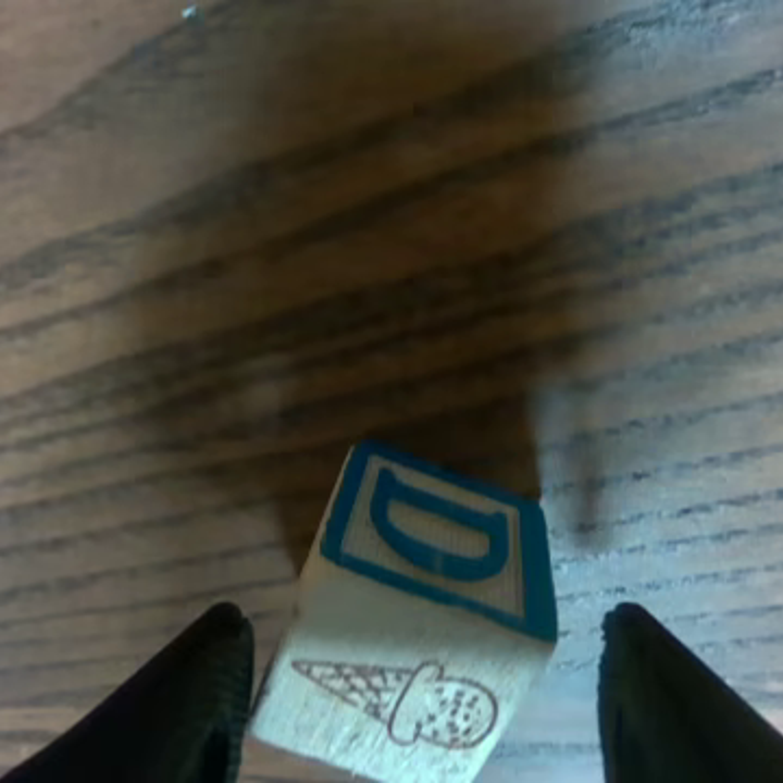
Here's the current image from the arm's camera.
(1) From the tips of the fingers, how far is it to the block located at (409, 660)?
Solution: 1.6 cm
